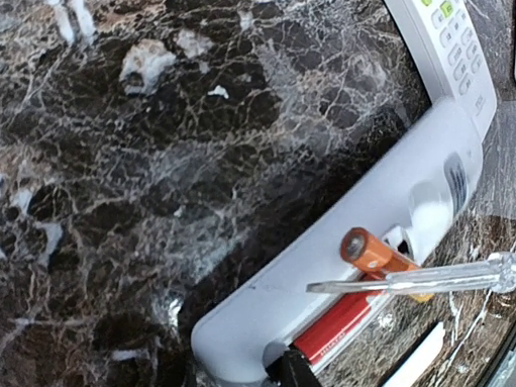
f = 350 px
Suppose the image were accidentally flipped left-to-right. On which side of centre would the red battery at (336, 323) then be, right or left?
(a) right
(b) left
(b) left
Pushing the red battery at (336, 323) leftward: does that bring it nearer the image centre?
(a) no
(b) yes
(b) yes
